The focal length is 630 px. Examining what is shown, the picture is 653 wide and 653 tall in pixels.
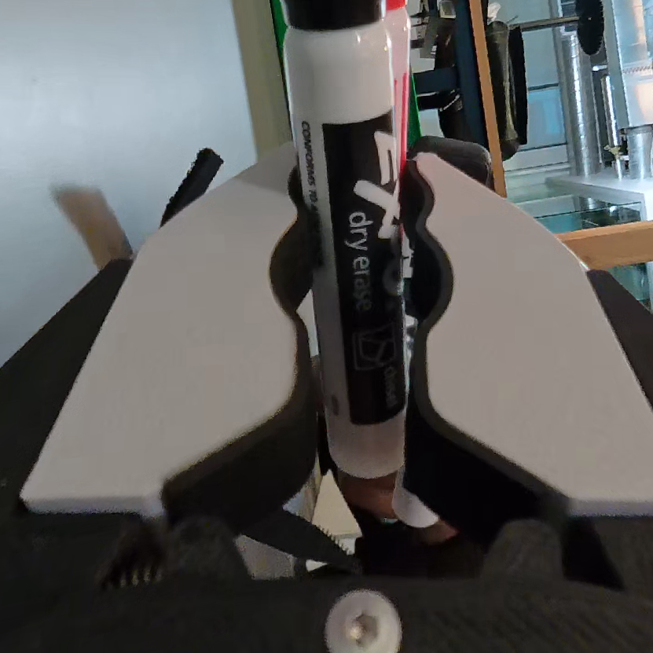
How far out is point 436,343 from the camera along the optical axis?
0.269ft

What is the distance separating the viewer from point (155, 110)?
0.219 m

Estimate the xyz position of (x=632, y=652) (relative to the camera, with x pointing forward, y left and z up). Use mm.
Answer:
(53, -24, -24)

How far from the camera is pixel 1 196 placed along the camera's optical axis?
13.4 cm

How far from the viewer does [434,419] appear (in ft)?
0.244

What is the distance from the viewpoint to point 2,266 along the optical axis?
134mm

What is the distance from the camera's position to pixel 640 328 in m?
0.082

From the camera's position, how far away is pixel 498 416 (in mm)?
74

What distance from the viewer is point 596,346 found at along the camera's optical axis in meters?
0.080

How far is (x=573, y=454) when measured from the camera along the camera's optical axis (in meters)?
0.070
